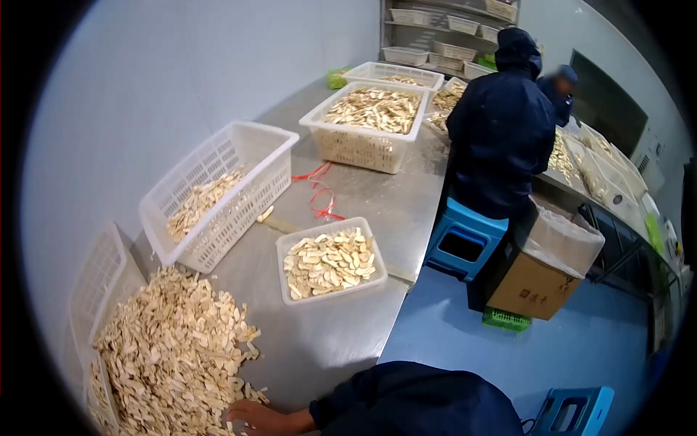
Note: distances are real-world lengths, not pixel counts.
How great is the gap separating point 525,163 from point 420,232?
55.2 cm

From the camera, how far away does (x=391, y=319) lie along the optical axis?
1.605ft

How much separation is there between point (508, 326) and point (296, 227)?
1387 mm

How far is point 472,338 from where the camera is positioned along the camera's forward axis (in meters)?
1.062

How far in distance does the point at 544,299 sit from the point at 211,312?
5.091 feet

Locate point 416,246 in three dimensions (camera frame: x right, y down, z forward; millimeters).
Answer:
(161, 89, 621)

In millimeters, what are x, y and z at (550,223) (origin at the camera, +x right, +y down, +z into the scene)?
(906, 41, 770)

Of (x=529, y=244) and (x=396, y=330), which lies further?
(x=396, y=330)

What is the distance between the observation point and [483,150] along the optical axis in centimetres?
76.6

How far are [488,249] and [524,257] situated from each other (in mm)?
219

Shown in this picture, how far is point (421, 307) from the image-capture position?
121.6 cm

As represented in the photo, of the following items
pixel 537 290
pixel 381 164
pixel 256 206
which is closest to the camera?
pixel 256 206

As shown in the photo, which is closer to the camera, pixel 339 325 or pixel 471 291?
pixel 339 325

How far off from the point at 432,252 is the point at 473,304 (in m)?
0.459

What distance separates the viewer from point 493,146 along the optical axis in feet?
2.387

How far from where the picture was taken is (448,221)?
101.3 centimetres

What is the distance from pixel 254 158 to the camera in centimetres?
86.7

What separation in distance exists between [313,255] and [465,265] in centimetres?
100.2

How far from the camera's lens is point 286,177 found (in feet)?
2.379

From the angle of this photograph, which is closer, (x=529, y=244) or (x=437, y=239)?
(x=529, y=244)

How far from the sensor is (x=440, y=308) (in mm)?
1219

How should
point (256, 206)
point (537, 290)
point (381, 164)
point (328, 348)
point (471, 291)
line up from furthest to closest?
point (471, 291)
point (537, 290)
point (381, 164)
point (256, 206)
point (328, 348)

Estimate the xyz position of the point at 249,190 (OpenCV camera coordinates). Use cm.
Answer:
(-31.5, -7.2, 56.9)
